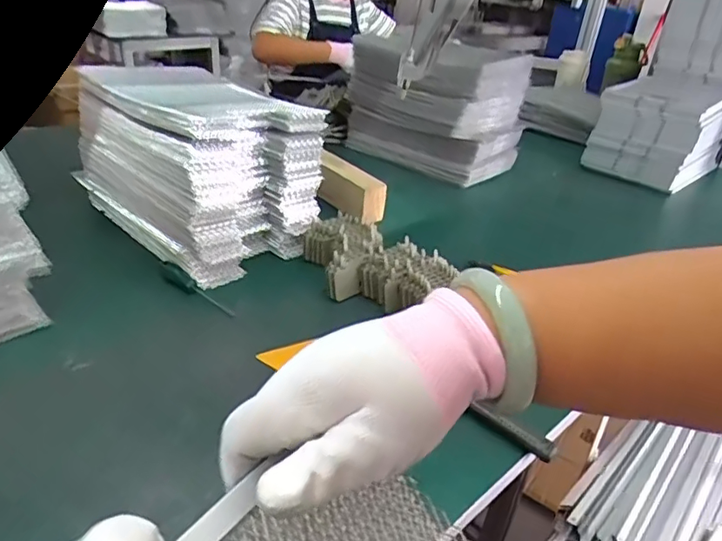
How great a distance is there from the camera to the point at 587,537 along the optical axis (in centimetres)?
60.2

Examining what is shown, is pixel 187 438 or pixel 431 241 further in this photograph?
pixel 431 241

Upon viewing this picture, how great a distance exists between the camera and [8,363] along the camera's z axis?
56.4 cm

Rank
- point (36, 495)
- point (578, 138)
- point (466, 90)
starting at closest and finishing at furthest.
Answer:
point (36, 495), point (466, 90), point (578, 138)

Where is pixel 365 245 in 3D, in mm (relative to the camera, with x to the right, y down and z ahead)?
(6, -33, 733)

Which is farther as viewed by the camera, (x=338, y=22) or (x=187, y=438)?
(x=338, y=22)

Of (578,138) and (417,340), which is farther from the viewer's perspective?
(578,138)

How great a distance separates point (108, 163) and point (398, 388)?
2.318ft

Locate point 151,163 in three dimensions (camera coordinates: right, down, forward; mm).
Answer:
(-265, -135, 697)

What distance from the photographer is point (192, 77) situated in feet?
2.869

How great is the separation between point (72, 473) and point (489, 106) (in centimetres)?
92.7

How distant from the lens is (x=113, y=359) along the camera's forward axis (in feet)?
1.920

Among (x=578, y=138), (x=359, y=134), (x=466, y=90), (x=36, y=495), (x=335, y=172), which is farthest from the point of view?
(x=578, y=138)

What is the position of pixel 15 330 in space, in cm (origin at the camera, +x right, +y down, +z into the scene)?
(-36.7, 6.3, 58.4)

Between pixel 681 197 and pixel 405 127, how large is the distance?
611 mm

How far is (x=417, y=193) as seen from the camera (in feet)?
4.004

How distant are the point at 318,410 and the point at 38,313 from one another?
19.84 inches

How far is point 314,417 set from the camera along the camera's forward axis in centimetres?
23.2

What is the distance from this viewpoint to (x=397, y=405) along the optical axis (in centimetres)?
22.4

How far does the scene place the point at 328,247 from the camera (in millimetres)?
766

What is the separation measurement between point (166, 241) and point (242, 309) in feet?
0.512

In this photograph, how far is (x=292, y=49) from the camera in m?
1.764

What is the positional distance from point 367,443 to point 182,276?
1.749 feet
